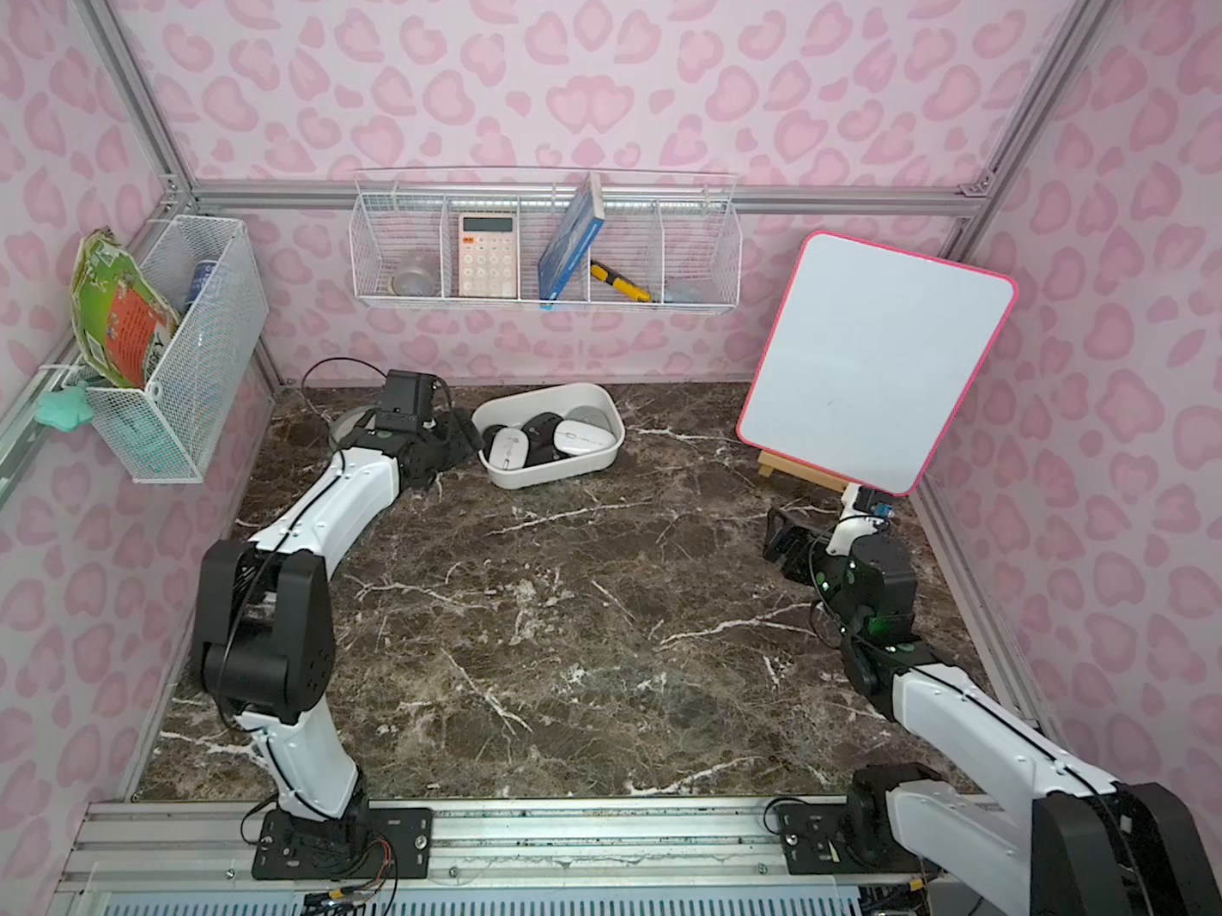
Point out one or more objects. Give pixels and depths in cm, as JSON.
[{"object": "black mouse", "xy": [539, 429], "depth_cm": 111.4}, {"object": "clear tape roll", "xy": [409, 281], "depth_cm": 99.6}, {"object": "blue can in basket", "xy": [203, 269], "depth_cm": 89.5}, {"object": "blue book", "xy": [573, 238], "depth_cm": 90.7}, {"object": "yellow utility knife", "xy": [618, 282], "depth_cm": 99.6}, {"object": "white mesh side basket", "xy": [171, 429], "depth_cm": 74.4}]
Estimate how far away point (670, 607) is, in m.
0.941
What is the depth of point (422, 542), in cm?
101.5
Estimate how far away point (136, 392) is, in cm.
69.8
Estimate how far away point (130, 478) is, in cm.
81.8
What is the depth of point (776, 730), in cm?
83.1
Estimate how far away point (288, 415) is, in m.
1.193
